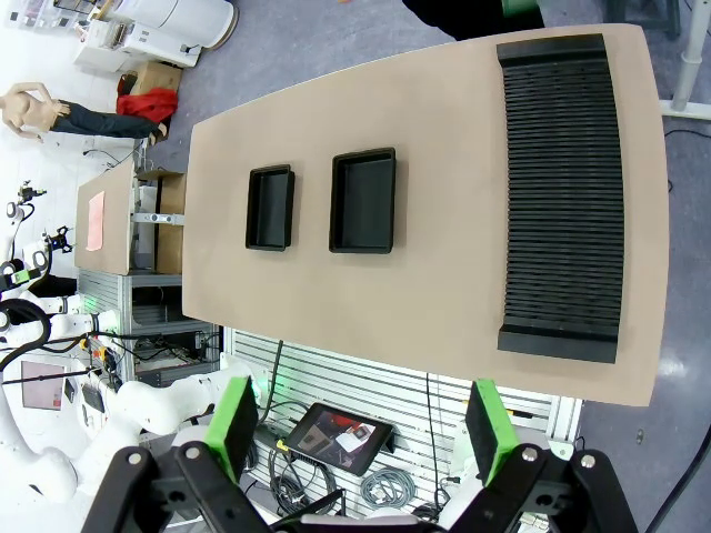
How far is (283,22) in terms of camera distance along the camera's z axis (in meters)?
2.104

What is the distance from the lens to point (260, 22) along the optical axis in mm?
2239

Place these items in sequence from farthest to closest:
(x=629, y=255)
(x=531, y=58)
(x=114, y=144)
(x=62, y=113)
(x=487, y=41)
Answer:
(x=114, y=144)
(x=62, y=113)
(x=487, y=41)
(x=531, y=58)
(x=629, y=255)

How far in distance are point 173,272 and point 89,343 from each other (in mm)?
709

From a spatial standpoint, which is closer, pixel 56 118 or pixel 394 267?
pixel 394 267

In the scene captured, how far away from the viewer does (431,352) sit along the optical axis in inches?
26.41

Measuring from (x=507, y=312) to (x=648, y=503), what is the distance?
1.327 meters

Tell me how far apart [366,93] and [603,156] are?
0.471m

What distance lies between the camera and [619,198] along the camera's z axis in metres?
0.464

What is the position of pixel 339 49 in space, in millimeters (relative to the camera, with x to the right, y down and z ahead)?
(-83, -1196, 1855)

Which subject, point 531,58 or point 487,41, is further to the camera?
point 487,41

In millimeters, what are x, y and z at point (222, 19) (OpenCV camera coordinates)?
(-976, -1897, 2383)

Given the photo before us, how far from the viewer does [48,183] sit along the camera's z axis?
8.443ft

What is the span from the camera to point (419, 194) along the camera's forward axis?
68.1 cm

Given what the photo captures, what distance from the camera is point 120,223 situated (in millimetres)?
1815

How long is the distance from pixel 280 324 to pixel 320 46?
5.682 feet

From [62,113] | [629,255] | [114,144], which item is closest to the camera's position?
[629,255]

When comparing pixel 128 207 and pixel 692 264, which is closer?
pixel 692 264

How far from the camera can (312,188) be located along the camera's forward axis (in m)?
0.826

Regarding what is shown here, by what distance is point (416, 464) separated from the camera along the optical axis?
0.836m

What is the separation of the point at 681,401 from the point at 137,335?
2464 mm

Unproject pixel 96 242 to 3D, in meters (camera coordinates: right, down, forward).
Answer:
(-1.587, -0.208, 2.069)

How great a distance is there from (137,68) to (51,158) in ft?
3.480
